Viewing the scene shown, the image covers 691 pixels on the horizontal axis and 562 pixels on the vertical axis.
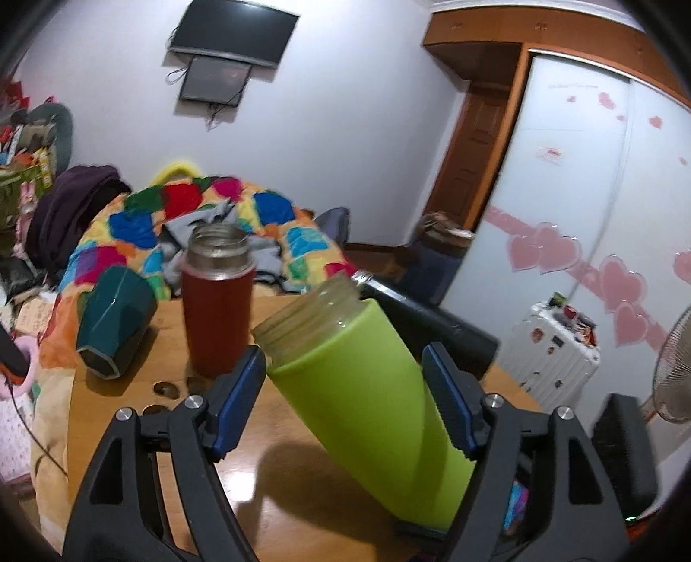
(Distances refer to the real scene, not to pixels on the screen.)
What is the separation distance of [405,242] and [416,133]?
115.4 centimetres

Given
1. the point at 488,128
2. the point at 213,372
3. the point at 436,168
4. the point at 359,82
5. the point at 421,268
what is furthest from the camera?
the point at 436,168

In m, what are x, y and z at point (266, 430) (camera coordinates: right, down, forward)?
(-0.064, 0.121, 0.182)

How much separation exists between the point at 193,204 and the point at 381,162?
1807 mm

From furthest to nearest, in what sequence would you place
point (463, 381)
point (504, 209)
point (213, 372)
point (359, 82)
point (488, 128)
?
point (488, 128) > point (359, 82) > point (504, 209) > point (213, 372) > point (463, 381)

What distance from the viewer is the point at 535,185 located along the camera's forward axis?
3.625 ft

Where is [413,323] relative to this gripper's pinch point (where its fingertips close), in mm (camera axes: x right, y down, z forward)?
(81, 17, 180)

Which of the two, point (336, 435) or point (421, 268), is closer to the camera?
point (336, 435)

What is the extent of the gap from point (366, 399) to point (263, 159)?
74.06 inches

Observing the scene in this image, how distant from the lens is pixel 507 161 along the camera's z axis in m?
1.230

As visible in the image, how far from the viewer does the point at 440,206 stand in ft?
7.799

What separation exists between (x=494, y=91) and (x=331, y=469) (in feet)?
9.220

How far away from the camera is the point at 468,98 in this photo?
6.430 feet

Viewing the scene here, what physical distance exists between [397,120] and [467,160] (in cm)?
73.8

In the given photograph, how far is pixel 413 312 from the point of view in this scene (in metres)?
0.314

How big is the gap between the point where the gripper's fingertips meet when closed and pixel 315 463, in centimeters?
11.5

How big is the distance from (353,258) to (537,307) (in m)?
1.726

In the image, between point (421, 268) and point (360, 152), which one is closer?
point (421, 268)

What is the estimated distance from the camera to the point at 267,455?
162mm

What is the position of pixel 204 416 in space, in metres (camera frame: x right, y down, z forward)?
(-0.045, 0.043, 0.068)

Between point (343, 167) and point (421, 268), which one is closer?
point (421, 268)

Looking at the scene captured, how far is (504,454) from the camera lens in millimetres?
49

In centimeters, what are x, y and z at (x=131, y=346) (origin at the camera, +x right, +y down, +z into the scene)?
(-18.8, 5.9, 17.1)

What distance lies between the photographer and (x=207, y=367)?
0.202 metres

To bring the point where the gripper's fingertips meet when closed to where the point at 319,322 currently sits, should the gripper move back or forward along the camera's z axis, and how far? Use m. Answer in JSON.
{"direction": "back", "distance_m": 0.030}

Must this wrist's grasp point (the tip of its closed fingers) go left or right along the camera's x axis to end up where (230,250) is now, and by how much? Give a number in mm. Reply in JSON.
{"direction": "left", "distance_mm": 78}

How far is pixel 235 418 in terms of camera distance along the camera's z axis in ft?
0.252
